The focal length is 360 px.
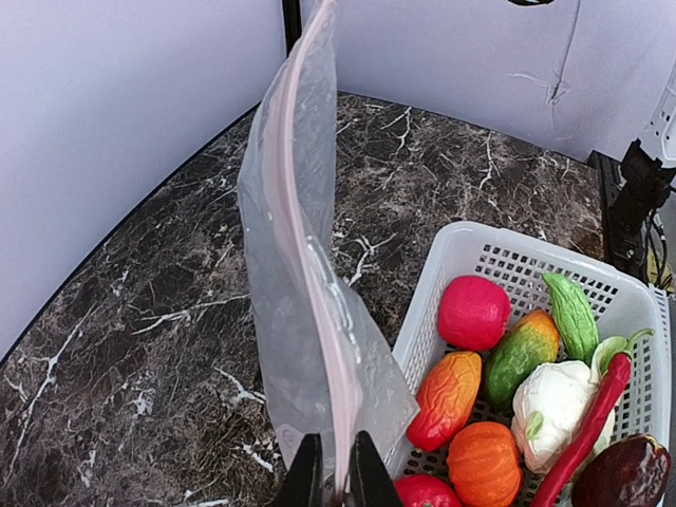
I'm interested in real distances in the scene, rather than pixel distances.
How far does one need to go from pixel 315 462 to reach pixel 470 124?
722 millimetres

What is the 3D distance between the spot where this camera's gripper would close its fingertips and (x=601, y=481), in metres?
0.229

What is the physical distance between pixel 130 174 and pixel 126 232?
10.5cm

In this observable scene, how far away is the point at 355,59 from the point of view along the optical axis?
0.749 m

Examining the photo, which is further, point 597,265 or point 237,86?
point 237,86

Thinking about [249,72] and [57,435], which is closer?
[57,435]

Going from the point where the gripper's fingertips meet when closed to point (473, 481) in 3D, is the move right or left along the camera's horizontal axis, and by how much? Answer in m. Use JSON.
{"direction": "right", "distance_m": 0.106}

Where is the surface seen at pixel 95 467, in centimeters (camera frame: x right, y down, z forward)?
(-25.3, 23.0, 28.9)

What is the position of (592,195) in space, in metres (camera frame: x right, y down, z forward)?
(0.469, -0.105, 0.522)

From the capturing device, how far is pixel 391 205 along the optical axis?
1.688 feet

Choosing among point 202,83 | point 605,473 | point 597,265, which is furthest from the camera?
point 202,83

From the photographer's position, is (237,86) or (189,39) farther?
(237,86)

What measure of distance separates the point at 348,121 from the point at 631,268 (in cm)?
56.2

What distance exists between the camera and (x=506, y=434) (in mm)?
242

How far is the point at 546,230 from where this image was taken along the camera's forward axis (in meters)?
0.473

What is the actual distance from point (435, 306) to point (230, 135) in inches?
20.44

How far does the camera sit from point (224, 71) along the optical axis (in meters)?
0.636

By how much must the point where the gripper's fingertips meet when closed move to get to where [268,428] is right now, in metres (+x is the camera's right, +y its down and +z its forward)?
(-0.062, 0.117, 0.235)

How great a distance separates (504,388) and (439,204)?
0.297m

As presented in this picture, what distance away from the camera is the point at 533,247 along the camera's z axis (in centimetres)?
31.9

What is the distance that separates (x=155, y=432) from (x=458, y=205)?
494 mm

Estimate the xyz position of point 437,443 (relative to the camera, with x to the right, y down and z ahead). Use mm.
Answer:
(92, 159, 268)

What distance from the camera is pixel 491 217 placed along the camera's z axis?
1.621ft

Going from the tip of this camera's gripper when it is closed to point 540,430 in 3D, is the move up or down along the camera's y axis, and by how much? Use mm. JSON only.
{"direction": "down", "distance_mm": 86}

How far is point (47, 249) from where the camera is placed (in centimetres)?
42.6

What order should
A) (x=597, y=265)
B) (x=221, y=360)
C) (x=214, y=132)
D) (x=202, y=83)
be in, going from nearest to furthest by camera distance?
(x=597, y=265)
(x=221, y=360)
(x=202, y=83)
(x=214, y=132)

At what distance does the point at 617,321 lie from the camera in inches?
11.91
